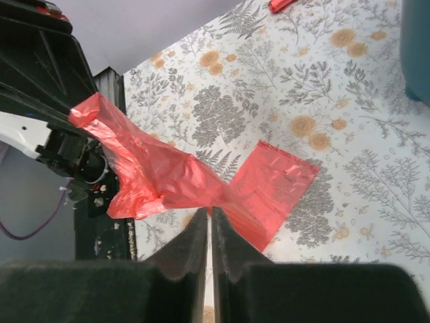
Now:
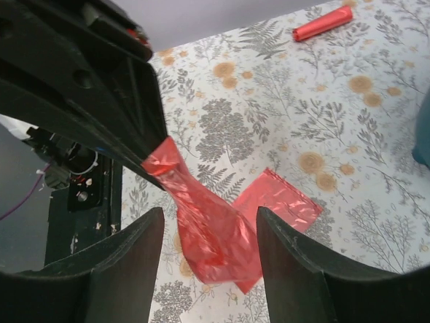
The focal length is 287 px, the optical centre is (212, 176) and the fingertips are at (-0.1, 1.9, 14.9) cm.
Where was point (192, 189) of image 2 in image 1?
[119, 133]
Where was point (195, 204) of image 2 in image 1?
[125, 148]
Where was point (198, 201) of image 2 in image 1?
[128, 145]
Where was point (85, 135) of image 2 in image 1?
[13, 105]
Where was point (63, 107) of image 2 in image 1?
out of view
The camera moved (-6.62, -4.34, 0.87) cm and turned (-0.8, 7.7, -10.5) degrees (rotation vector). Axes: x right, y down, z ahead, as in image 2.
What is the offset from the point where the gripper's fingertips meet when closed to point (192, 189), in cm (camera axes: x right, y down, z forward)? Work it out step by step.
In image 1: (119, 133)
Lens distortion: small
Without the rotation = (119, 133) rotated by (0.8, -7.7, 10.5) degrees = (85, 106)
Parallax in x = 85 − 192 = -107 px
Pixels from centre = 85 − 212 = -127 px
Depth = (focal length × move right − pixels from centre × move ahead) ÷ parallax = (287 × (-6.62) − (-127) × 0.87) ÷ (-107) = (-1899.94 − (-110.49)) ÷ (-107) = -1789.45 ÷ (-107) = 16.7 cm
Right of the camera = (x − centre x) × depth ÷ focal length = (192 − 212) × 16.7 ÷ 287 = -1.2 cm
Down from the camera = (y − centre y) × depth ÷ focal length = (189 − 176) × 16.7 ÷ 287 = 0.8 cm
From the fingertips = (right, down, depth) − fingertips = (-1.2, 0.8, 16.7) − (-0.1, 1.9, 14.9) = (-1.1, -1.1, 1.8) cm
Between the fingers? no
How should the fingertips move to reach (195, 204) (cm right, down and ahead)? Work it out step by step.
In image 1: (125, 148)
Lens distortion: small
Without the rotation = (125, 148) rotated by (0.8, -7.7, 10.5) degrees = (88, 123)
Parallax in x = 88 − 195 = -107 px
Pixels from centre = 88 − 212 = -124 px
Depth = (focal length × move right − pixels from centre × move ahead) ÷ parallax = (287 × (-6.62) − (-124) × 0.87) ÷ (-107) = (-1899.94 − (-107.88)) ÷ (-107) = -1792.06 ÷ (-107) = 16.7 cm
Right of the camera = (x − centre x) × depth ÷ focal length = (195 − 212) × 16.7 ÷ 287 = -1.0 cm
Down from the camera = (y − centre y) × depth ÷ focal length = (204 − 176) × 16.7 ÷ 287 = 1.6 cm
From the fingertips = (right, down, depth) − fingertips = (-1.0, 1.6, 16.7) − (-0.1, 1.9, 14.9) = (-0.9, -0.3, 1.8) cm
Between the fingers? maybe
